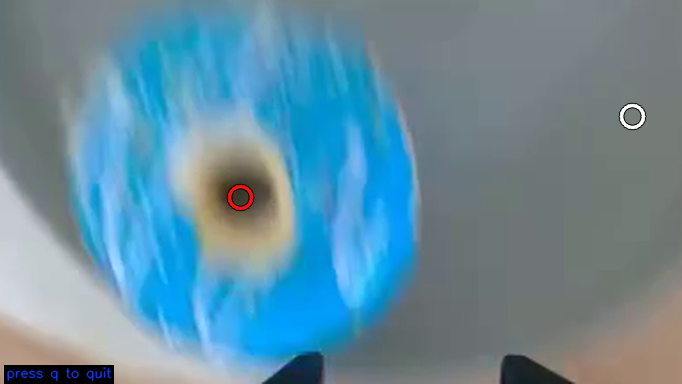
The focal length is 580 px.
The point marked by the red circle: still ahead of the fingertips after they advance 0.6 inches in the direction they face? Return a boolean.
True

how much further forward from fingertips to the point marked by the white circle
Roughly 1.7 inches

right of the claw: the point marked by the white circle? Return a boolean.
True

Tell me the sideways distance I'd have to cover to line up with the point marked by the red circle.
1.5 inches left

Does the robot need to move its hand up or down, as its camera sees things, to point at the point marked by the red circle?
Up

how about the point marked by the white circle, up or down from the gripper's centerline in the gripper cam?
Up

